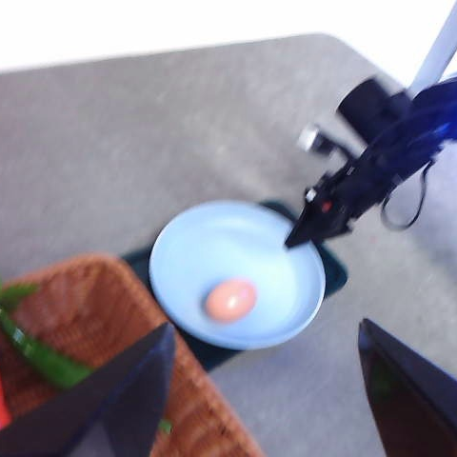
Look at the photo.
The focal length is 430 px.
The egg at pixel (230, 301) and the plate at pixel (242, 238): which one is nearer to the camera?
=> egg
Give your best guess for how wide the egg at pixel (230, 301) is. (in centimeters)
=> 5.7
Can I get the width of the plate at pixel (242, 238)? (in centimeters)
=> 20.7
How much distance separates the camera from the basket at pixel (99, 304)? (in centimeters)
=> 43.6
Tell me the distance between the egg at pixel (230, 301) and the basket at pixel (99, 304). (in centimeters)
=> 13.2
